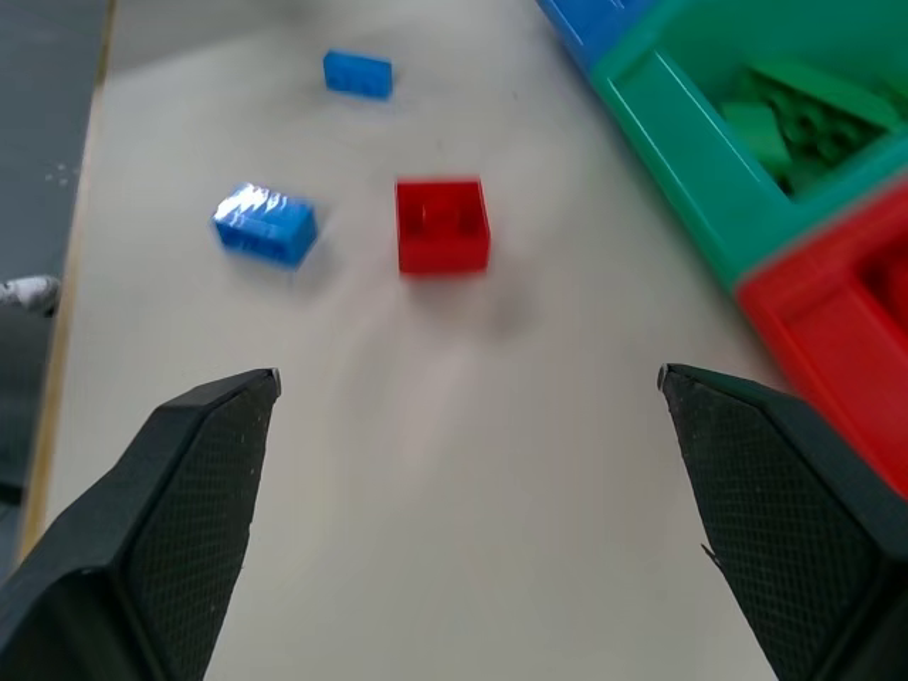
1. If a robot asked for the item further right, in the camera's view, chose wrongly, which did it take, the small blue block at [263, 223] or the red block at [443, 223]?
The small blue block.
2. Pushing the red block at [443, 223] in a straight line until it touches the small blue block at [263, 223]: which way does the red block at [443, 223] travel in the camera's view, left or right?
Left.
